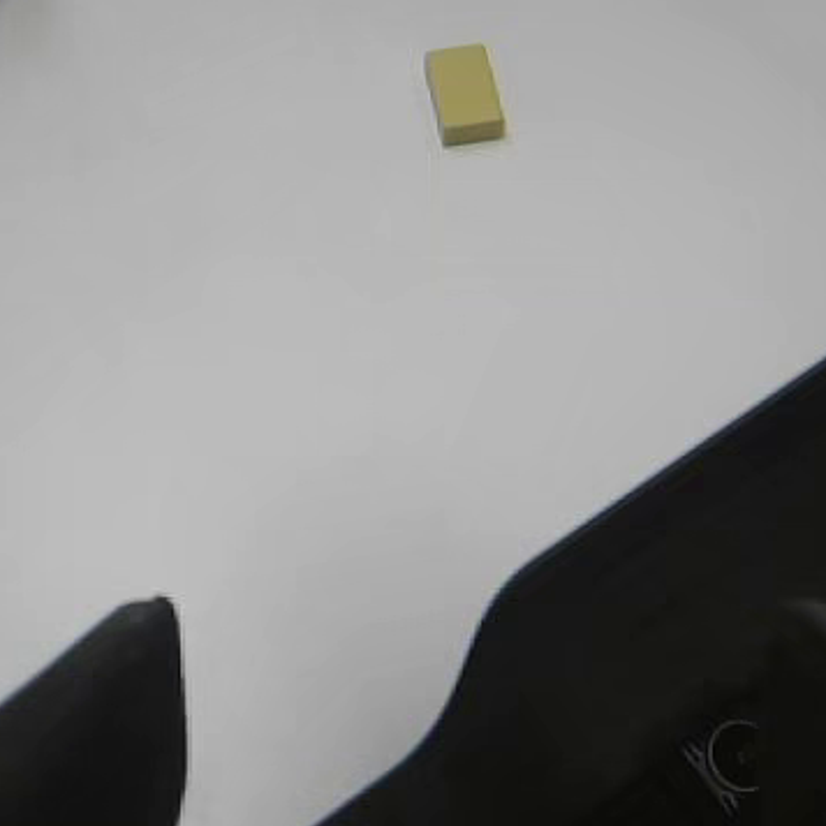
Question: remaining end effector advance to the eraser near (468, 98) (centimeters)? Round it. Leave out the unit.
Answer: 28

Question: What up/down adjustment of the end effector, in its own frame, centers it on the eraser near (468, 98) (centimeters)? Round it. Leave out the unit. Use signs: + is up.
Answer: 3

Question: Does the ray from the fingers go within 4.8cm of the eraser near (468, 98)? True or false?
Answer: true

